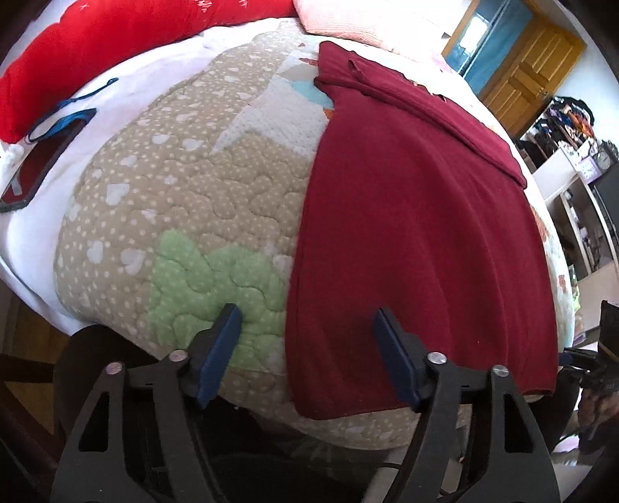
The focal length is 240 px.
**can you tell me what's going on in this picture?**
two black grippers are positioned at the edge of a bed where a dark red garment lies on a patterned quilt, with a phone off to the left and a wooden door and cluttered shelves in the background.

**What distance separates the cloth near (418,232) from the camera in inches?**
About 6.1 inches.

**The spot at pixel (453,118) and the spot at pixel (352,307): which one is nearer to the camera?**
That's the spot at pixel (352,307).

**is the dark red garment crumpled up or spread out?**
it's spread out mostly flat.

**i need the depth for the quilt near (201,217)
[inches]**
4.9 inches, roughly.

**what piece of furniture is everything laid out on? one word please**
bed

